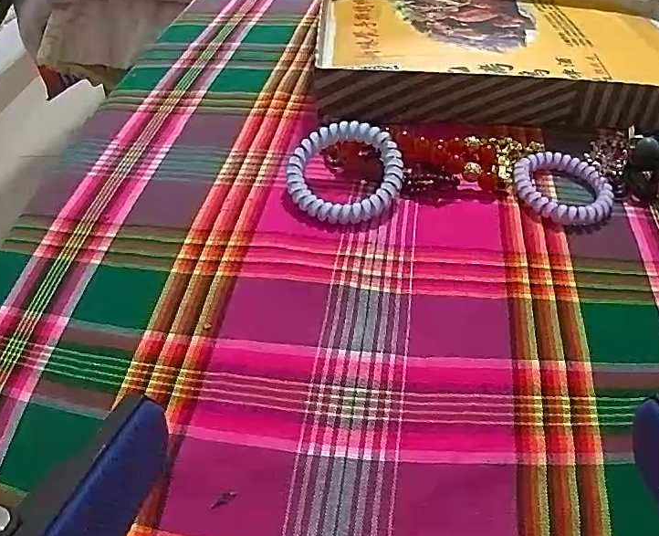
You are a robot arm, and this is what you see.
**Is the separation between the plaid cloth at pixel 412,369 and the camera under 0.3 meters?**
yep

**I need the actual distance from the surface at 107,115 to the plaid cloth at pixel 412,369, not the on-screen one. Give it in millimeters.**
254

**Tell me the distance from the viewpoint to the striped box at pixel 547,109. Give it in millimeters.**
295

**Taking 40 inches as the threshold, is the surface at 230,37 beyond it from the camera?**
nope

